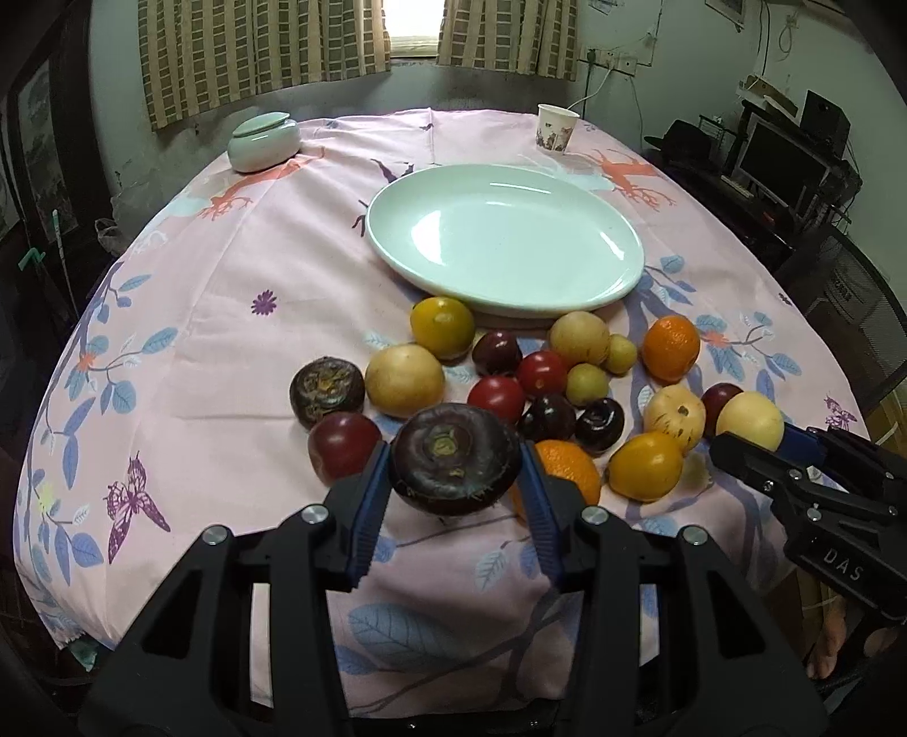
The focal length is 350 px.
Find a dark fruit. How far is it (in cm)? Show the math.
Position in the image: (457, 465)
Endpoints: (390, 462), (521, 456)
Span in the image = √((521 - 390)² + (462 - 456)²) = 131 px
Real span ≈ 4.2 cm
Distance from the camera = focal length · real span / span in the image = 350 · 4.2 / 131 = 11.2 cm
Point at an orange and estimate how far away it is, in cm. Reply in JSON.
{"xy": [570, 468], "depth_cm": 14.4}
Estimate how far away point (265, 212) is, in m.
0.355
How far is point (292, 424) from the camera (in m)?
0.193
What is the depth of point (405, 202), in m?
0.325
